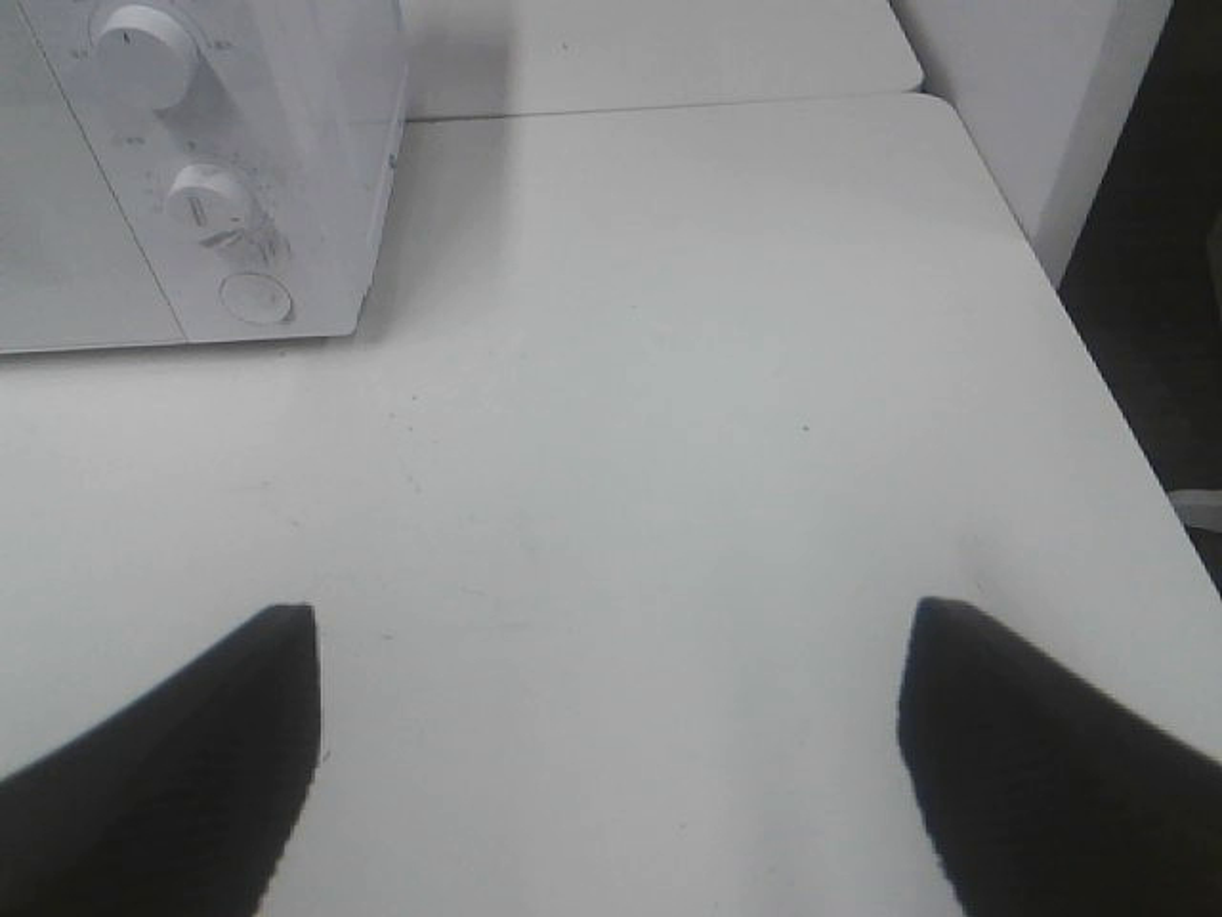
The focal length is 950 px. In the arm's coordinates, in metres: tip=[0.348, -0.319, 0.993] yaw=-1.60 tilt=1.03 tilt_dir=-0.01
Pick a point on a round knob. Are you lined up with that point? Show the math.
Round knob: at (146, 48)
Spot straight below the gripper: below the picture
Offset right in the picture ≈ -0.184 m
Offset up in the picture ≈ 0.309 m
Picture right, in the arm's axes = (cos(yaw), sin(yaw)) = (cos(-1.60), sin(-1.60)) = (-0.029, -1.000)
Picture up, in the arm's axes = (-sin(yaw), cos(yaw)) = (1.000, -0.029)
Move = offset right * picture right + offset up * picture up = -0.184 * (-0.029, -1.000) + 0.309 * (1.000, -0.029) = (0.314, 0.175) m
Target = tip + move = (0.348, -0.319) + (0.314, 0.175) = (0.662, -0.144) m
Length of the move = sqrt(0.314^2 + 0.175^2) = 0.359 m
Lined up (within 0.02 m)? 0.359 >= 0.02, so no
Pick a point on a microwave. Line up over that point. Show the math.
Microwave: at (197, 151)
Spot straight below the gripper: below the picture
Offset right in the picture ≈ -0.188 m
Offset up in the picture ≈ 0.322 m
Picture right, in the arm's axes = (cos(yaw), sin(yaw)) = (cos(-1.60), sin(-1.60)) = (-0.029, -1.000)
Picture up, in the arm's axes = (-sin(yaw), cos(yaw)) = (1.000, -0.029)
Move = offset right * picture right + offset up * picture up = -0.188 * (-0.029, -1.000) + 0.322 * (1.000, -0.029) = (0.327, 0.179) m
Target = tip + move = (0.348, -0.319) + (0.327, 0.179) = (0.675, -0.140) m
Length of the move = sqrt(0.327^2 + 0.179^2) = 0.373 m
Lined up before the move (within 0.02 m)? 0.373 >= 0.02, so no
